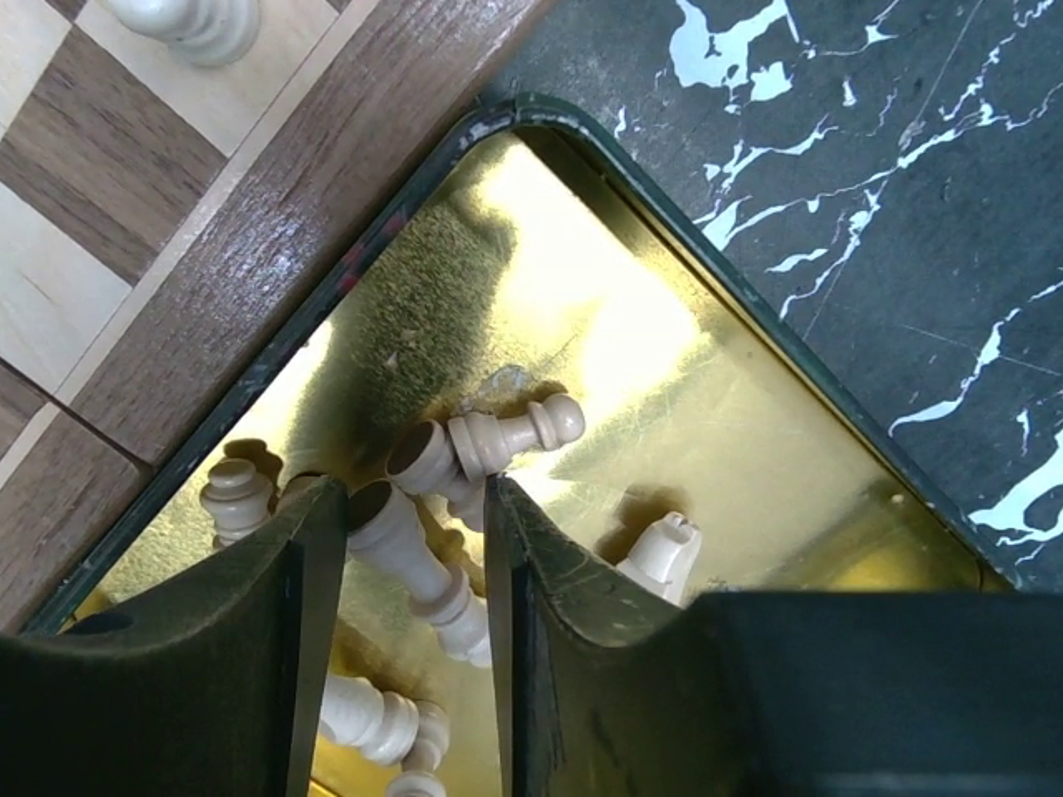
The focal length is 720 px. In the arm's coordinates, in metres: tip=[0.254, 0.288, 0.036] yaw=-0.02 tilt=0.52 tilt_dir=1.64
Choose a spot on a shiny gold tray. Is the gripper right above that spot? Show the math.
Shiny gold tray: pixel (532, 294)
Where the gripper would land: (410, 491)
Error right in the image ≈ 0.024 m
Error up in the image ≈ 0.038 m
Image right, in the arm's axes = (cos(yaw), sin(yaw)) = (cos(-0.02), sin(-0.02)) = (1.000, -0.020)
Image up, in the arm's axes = (-sin(yaw), cos(yaw)) = (0.020, 1.000)
Move = error right * image right + error up * image up = 0.024 * (1.000, -0.020) + 0.038 * (0.020, 1.000) = (0.025, 0.038) m
New position = tip + move = (0.254, 0.288) + (0.025, 0.038) = (0.279, 0.326) m
Length of the move = sqrt(0.025^2 + 0.038^2) = 0.045 m
Lined up (within 0.02 m)? 0.045 >= 0.02, so no
